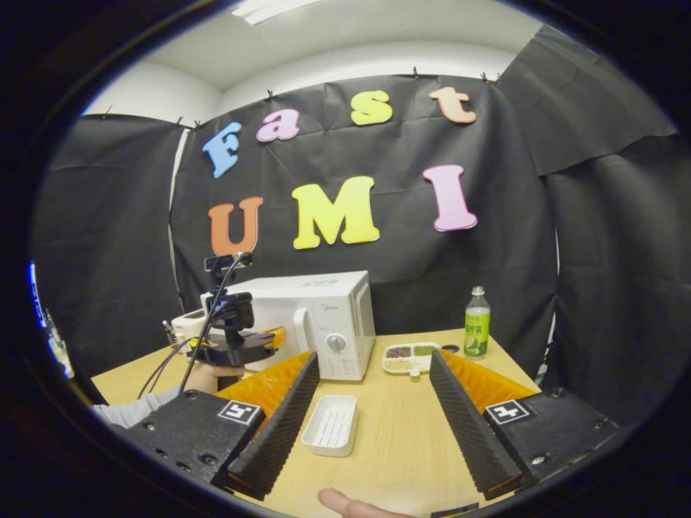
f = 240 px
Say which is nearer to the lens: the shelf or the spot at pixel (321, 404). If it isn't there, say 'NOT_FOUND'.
NOT_FOUND

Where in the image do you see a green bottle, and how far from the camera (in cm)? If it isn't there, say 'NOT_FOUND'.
(477, 324), 45.8 centimeters

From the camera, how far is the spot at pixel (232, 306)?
34.3 centimeters

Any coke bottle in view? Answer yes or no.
no

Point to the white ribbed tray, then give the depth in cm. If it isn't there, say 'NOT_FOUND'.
(332, 424), 31.0 centimeters

